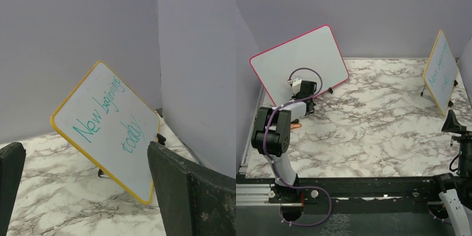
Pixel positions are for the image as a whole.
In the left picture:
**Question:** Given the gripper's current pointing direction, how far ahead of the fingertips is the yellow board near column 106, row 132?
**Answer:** Approx. 20.8 centimeters.

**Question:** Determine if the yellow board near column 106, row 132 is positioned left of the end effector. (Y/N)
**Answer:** N.

